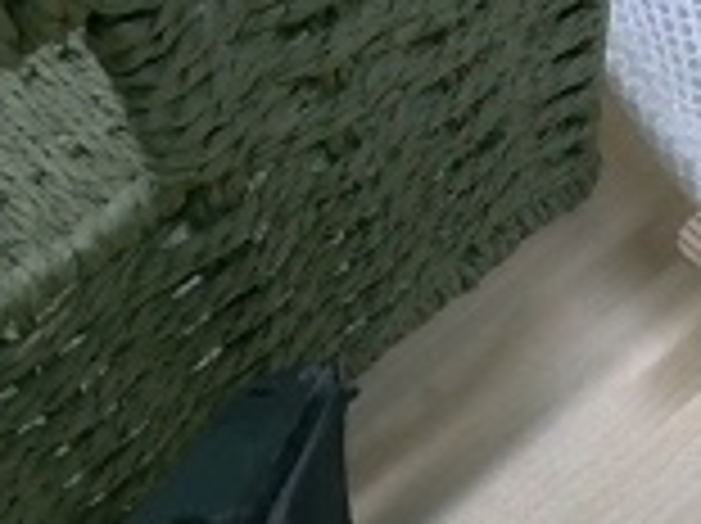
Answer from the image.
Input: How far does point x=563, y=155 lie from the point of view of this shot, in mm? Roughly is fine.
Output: That's 202 mm.
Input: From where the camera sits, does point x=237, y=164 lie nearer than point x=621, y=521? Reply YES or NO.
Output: YES
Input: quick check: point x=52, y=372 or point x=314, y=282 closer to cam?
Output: Point x=52, y=372 is closer to the camera.
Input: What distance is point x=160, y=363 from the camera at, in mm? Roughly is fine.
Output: The camera is 154 mm from point x=160, y=363.
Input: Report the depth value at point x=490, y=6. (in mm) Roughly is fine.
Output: I'd estimate 156 mm.
